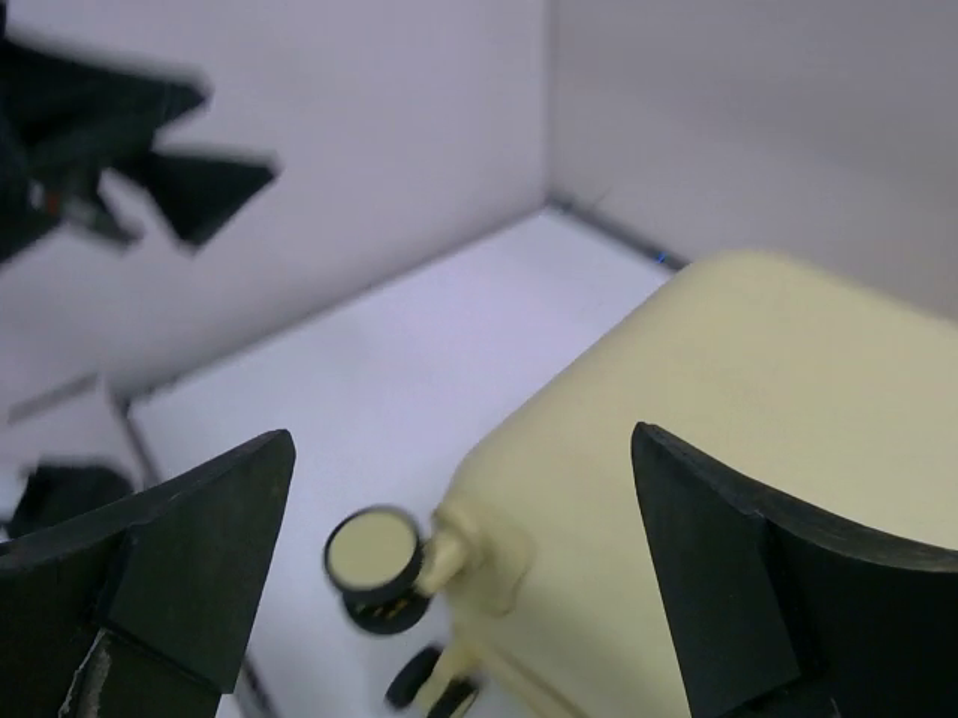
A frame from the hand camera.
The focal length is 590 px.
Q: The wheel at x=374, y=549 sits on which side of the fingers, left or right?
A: left
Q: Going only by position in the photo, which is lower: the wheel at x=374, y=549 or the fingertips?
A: the wheel at x=374, y=549
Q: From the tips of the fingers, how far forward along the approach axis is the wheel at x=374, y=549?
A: 49 millimetres
